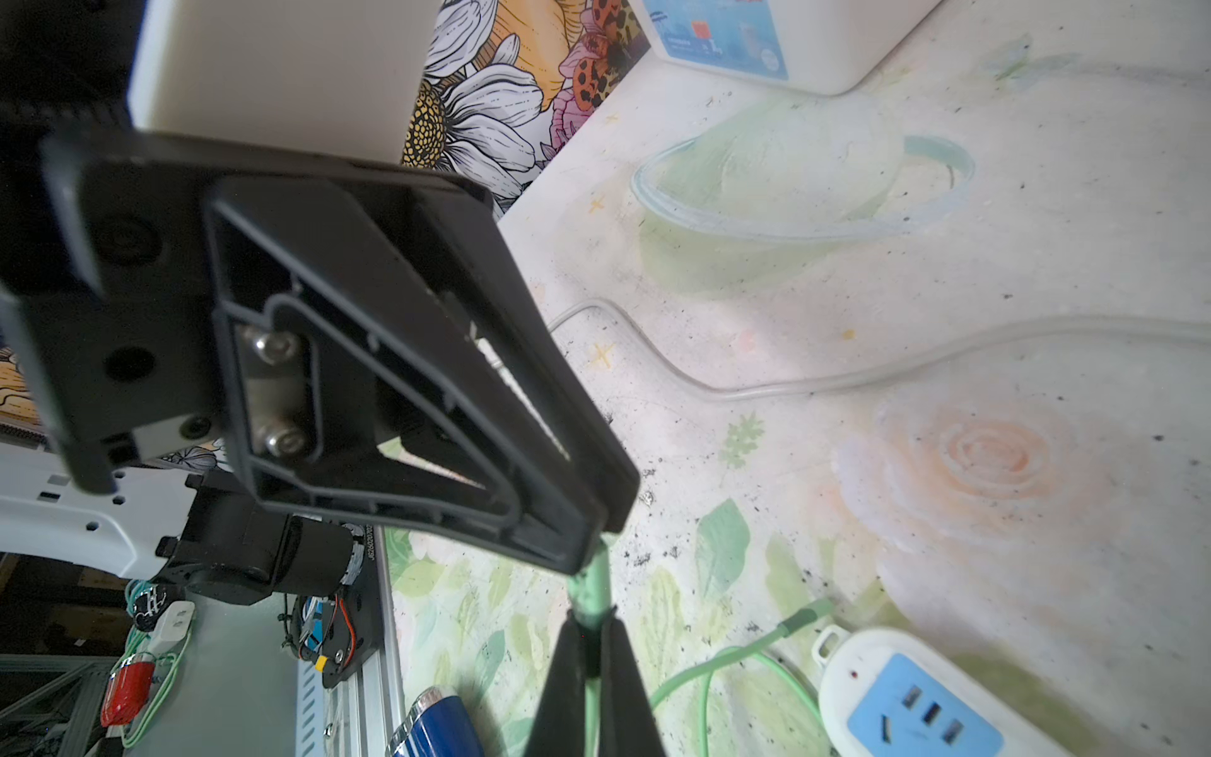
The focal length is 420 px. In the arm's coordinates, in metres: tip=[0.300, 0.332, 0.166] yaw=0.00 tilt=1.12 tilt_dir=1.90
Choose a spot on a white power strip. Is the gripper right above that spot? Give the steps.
White power strip: at (902, 703)
Where the gripper would land: (772, 660)
Error right in the picture ≈ 0.050 m
Error up in the picture ≈ -0.013 m
Picture right, in the arm's axes = (cos(yaw), sin(yaw)) = (cos(0.00), sin(0.00)) = (1.000, 0.000)
Picture up, in the arm's axes = (-sin(yaw), cos(yaw)) = (0.000, 1.000)
Move = error right × picture right + error up × picture up = 0.050 × (1.000, 0.000) + (-0.013) × (0.000, 1.000) = (0.050, -0.013) m
Target = tip + move = (0.300, 0.332) + (0.050, -0.013) = (0.350, 0.319) m
Distance to move = √(0.050² + (-0.013)²) = 0.052 m
Lined up (within 0.02 m)? 0.052 ≥ 0.02, so no
